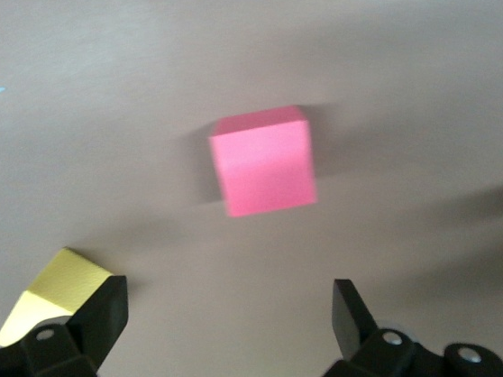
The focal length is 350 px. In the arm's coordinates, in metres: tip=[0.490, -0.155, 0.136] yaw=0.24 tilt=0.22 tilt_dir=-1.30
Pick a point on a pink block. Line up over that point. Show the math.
Pink block: at (260, 149)
Spot straight below the gripper: (236, 215)
Error right in the picture ~ 0.017 m
Error up in the picture ~ 0.048 m
Picture right, in the arm's axes = (cos(yaw), sin(yaw)) = (cos(0.24), sin(0.24)) = (0.971, 0.238)
Picture up, in the arm's axes = (-sin(yaw), cos(yaw)) = (-0.238, 0.971)
Move = error right * picture right + error up * picture up = 0.017 * (0.971, 0.238) + 0.048 * (-0.238, 0.971) = (0.005, 0.051) m
New position = tip + move = (0.490, -0.155) + (0.005, 0.051) = (0.495, -0.104) m
Length of the move = sqrt(0.005**2 + 0.051**2) = 0.051 m
Lined up to begin with (within 0.02 m)? 0.051 >= 0.02, so no
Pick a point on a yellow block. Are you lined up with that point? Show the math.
Yellow block: at (70, 278)
Spot straight below the gripper: (236, 215)
Error right in the picture ~ -0.147 m
Error up in the picture ~ -0.072 m
Picture right, in the arm's axes = (cos(yaw), sin(yaw)) = (cos(0.24), sin(0.24)) = (0.971, 0.238)
Picture up, in the arm's axes = (-sin(yaw), cos(yaw)) = (-0.238, 0.971)
Move = error right * picture right + error up * picture up = -0.147 * (0.971, 0.238) + (-0.072) * (-0.238, 0.971) = (-0.126, -0.105) m
New position = tip + move = (0.490, -0.155) + (-0.126, -0.105) = (0.364, -0.260) m
Length of the move = sqrt((-0.126)**2 + (-0.105)**2) = 0.164 m
Lined up (within 0.02 m)? 0.164 >= 0.02, so no
